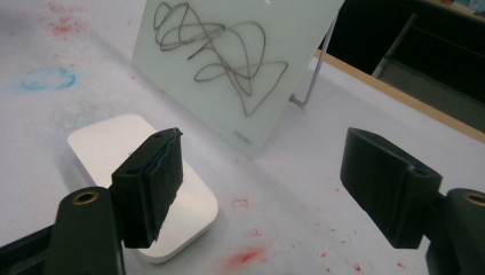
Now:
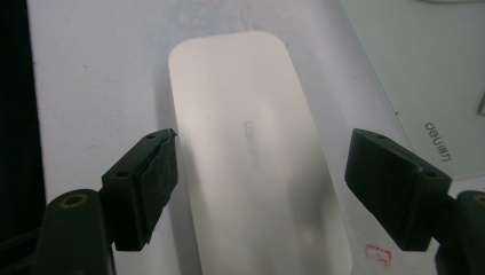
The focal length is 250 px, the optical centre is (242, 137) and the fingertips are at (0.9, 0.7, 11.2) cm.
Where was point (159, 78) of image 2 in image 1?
[59, 162]
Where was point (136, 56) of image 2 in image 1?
[36, 155]
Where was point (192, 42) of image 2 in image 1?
[81, 132]
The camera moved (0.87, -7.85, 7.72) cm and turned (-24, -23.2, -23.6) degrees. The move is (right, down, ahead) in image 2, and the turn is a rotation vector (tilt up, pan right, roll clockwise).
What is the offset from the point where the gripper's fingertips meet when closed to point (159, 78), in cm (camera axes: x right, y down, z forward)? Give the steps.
In image 1: (59, 162)
Lens distortion: small
Without the rotation = (59, 162) rotated by (24, 23.2, 23.6) degrees = (199, 10)
Parallax in y = 10 - 78 = -68 px
Pixels from centre = 10 - 137 = -127 px
Depth = (focal length * move down - pixels from centre * move ahead) / parallax = (250 * (-7.85) - (-127) * 7.72) / (-68) = (-1962.5 - (-980.44)) / (-68) = -982.06 / (-68) = 14.4 cm
Right of the camera = (x - centre x) * depth / focal length = (159 - 242) * 14.4 / 250 = -4.8 cm
Down from the camera = (y - centre y) * depth / focal length = (78 - 137) * 14.4 / 250 = -3.4 cm
From the fingertips = (right, down, depth) - fingertips = (-4.8, -3.4, 14.4) - (0.9, 0.7, 11.2) = (-5.7, -4.1, 3.2) cm
Would closing now pinch that exact spot? no
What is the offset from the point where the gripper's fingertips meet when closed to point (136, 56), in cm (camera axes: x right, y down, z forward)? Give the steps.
In image 1: (36, 155)
Lens distortion: small
Without the rotation = (36, 155) rotated by (24, 23.2, 23.6) degrees = (183, -3)
Parallax in y = -3 - 56 = -59 px
Pixels from centre = -3 - 137 = -140 px
Depth = (focal length * move down - pixels from centre * move ahead) / parallax = (250 * (-7.85) - (-140) * 7.72) / (-59) = (-1962.5 - (-1080.8)) / (-59) = -881.7 / (-59) = 14.9 cm
Right of the camera = (x - centre x) * depth / focal length = (136 - 242) * 14.9 / 250 = -6.3 cm
Down from the camera = (y - centre y) * depth / focal length = (56 - 137) * 14.9 / 250 = -4.8 cm
From the fingertips = (right, down, depth) - fingertips = (-6.3, -4.8, 14.9) - (0.9, 0.7, 11.2) = (-7.2, -5.5, 3.7) cm
Would closing now pinch that exact spot? no
